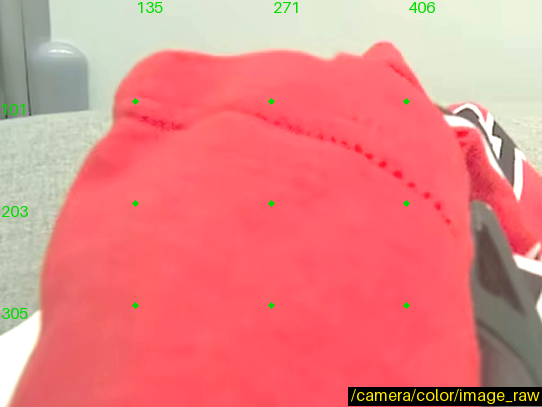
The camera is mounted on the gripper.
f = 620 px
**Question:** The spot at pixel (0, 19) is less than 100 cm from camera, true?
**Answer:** yes

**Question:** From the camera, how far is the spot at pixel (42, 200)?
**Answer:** The spot at pixel (42, 200) sits about 23.9 cm away.

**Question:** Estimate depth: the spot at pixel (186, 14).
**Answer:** Approximately 54.0 cm.

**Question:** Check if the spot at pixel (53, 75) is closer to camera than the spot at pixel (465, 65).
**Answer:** yes

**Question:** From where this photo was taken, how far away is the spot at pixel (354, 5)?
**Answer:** Its depth is about 57.1 cm.

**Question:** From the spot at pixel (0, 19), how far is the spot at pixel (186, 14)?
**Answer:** My estimate is 13.4 cm.

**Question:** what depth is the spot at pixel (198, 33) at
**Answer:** It's 55.4 cm away.

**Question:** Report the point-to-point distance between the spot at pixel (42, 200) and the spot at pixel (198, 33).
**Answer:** It's about 34.8 cm.

